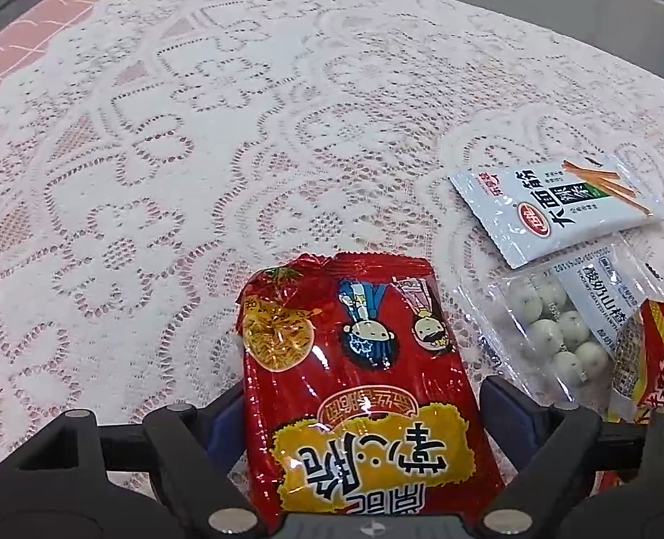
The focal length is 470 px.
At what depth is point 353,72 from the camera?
315mm

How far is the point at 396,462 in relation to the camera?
0.12 m

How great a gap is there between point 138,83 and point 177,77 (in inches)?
1.14

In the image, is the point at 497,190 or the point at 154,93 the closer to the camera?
the point at 497,190

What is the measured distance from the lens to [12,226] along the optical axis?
0.21 meters

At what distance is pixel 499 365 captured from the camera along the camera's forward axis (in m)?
0.19

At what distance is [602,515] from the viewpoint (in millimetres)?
53

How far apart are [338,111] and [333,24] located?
0.433 feet

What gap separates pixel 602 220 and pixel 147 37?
0.36m

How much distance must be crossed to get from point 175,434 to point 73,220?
177 millimetres

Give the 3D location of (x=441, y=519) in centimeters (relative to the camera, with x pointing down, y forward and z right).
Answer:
(3.6, 6.0, 1.5)

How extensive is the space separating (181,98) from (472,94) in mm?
204

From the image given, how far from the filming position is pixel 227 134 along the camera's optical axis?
26.3cm

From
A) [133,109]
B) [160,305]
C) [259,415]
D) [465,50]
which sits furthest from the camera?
[465,50]

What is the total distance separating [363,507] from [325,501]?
1.0 cm

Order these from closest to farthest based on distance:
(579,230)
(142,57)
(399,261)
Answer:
(399,261), (579,230), (142,57)

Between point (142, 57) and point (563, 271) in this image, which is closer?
point (563, 271)

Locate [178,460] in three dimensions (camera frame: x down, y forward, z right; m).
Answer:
(0.035, 0.079, -0.029)

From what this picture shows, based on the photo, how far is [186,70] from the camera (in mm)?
304

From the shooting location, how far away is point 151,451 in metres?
0.09

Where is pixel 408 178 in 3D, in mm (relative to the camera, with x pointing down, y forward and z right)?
(-50, 253, 41)

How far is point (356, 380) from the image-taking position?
132mm
